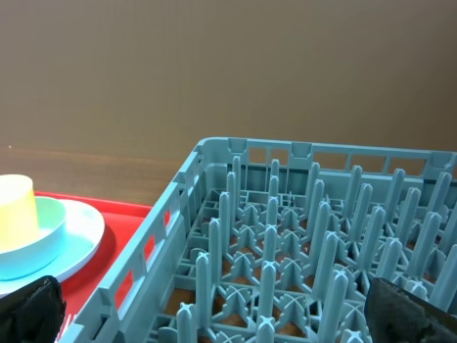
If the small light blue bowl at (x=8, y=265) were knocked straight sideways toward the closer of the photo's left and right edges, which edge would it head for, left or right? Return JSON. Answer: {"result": "left"}
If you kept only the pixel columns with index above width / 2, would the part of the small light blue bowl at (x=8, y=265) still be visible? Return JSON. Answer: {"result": "no"}
